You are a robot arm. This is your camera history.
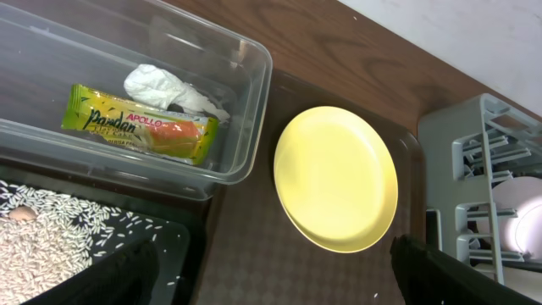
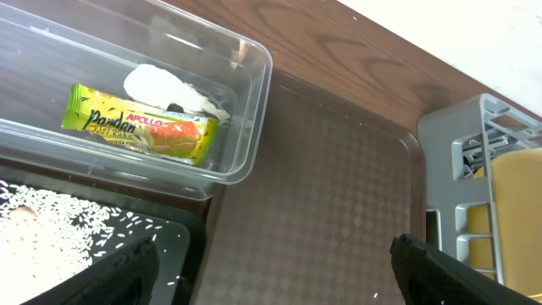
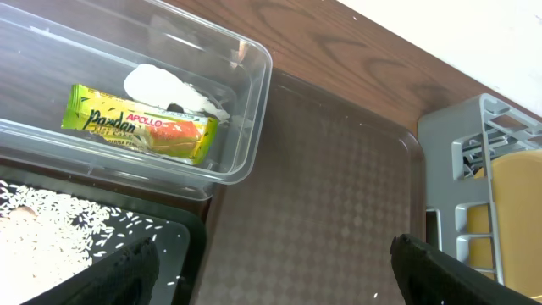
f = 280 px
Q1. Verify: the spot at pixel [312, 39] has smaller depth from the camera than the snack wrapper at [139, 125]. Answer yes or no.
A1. no

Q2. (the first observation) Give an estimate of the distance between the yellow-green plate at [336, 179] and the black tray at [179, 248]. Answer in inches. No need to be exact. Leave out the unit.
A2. 8

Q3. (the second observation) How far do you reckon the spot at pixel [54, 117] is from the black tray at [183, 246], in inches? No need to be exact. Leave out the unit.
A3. 7

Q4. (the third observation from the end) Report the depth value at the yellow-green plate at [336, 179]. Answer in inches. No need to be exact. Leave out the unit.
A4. 14

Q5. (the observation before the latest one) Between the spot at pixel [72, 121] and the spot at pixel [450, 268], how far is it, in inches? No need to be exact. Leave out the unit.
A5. 12

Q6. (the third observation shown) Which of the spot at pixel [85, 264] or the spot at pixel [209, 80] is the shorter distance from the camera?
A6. spot at pixel [85, 264]

